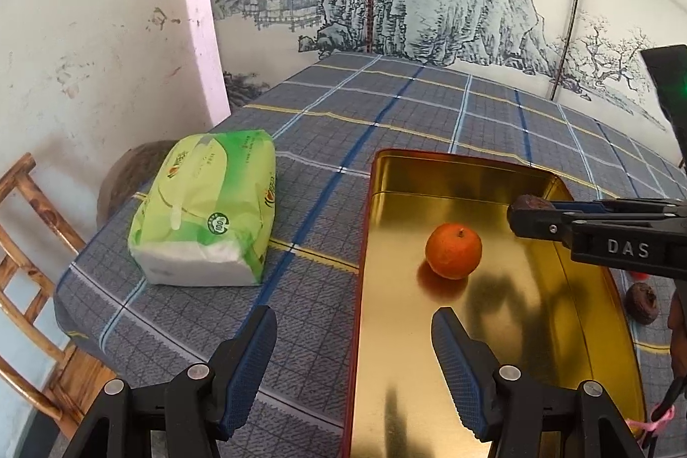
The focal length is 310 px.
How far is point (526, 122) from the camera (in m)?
0.420
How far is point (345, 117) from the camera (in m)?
0.388
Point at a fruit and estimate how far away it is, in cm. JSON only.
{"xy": [452, 245], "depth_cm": 19.8}
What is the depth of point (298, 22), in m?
0.670
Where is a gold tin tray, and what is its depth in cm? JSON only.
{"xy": [551, 317], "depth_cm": 19.1}
